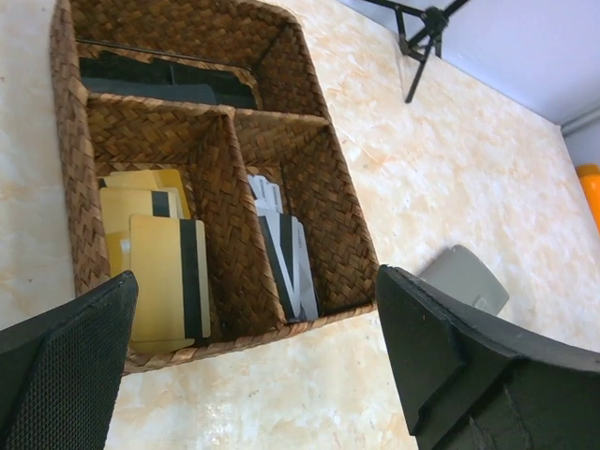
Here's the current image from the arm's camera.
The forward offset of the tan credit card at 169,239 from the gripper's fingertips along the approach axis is 0.09 m.
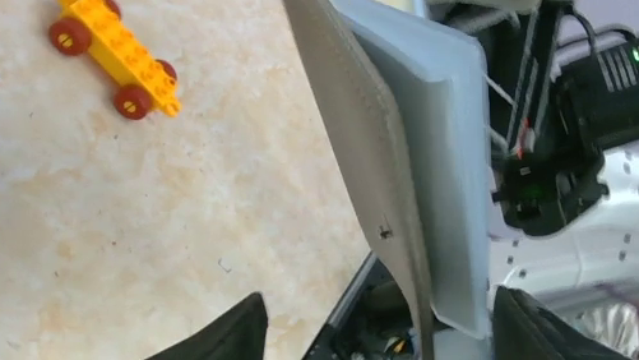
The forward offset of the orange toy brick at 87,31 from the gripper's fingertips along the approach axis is 0.30 m.
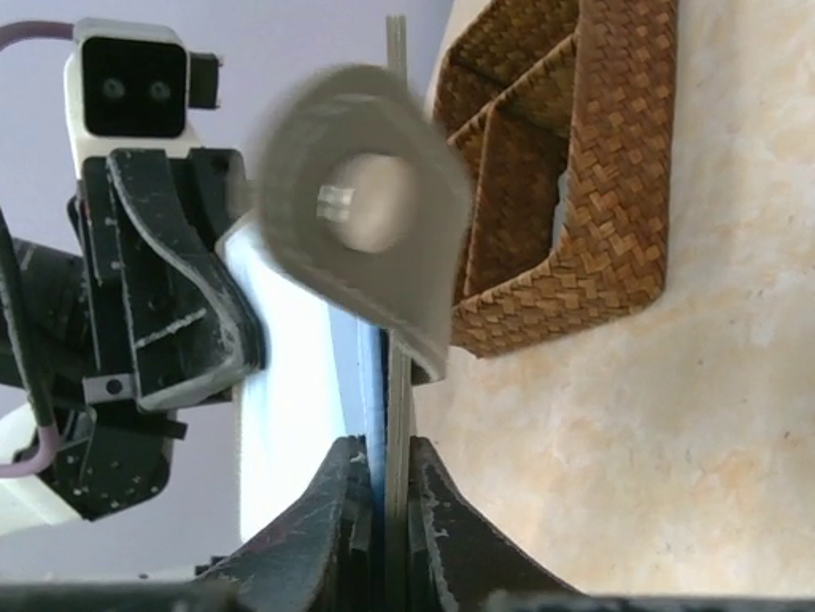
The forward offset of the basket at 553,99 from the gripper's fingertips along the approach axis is 0.35 m.
